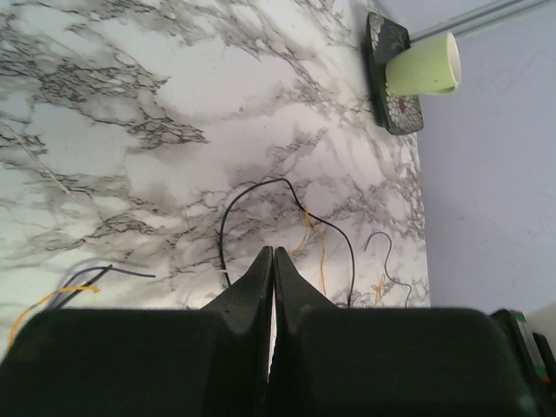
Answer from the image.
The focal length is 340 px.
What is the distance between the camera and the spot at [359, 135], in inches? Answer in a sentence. The depth is 20.1 inches.
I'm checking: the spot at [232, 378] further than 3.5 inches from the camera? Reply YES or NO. NO
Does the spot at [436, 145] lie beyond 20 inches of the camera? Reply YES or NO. YES
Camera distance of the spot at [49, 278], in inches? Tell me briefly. Estimated at 7.6 inches.
